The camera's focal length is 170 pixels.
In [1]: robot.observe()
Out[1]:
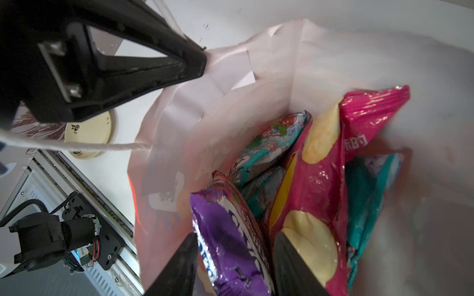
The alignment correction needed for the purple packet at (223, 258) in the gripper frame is 0.3 inches to the left and 0.3 inches down.
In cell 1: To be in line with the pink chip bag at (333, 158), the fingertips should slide 2.8 inches to the right.
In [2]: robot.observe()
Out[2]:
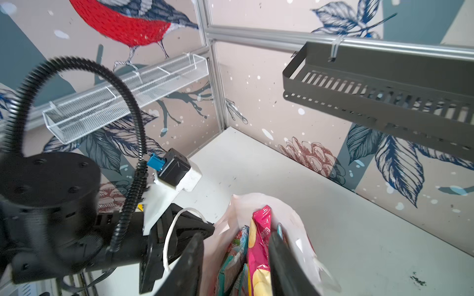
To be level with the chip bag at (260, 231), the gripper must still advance 6.0 inches.
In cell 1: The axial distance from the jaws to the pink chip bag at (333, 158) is 1.6 inches.
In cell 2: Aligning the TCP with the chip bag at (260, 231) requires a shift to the right.
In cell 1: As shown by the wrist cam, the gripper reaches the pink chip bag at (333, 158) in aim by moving up.
